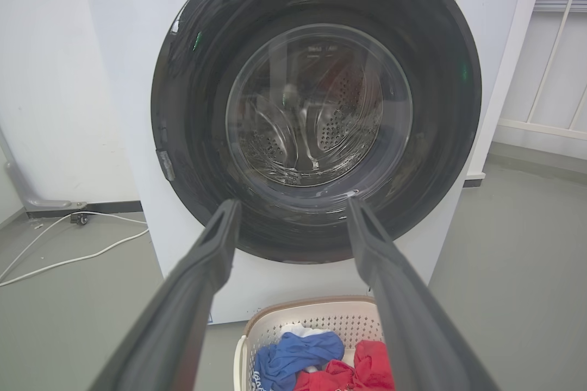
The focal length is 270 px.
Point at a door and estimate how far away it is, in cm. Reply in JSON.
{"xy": [187, 108], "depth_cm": 36.7}
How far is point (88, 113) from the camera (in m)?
0.87
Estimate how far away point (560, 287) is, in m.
0.76
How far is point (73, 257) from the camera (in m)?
0.85
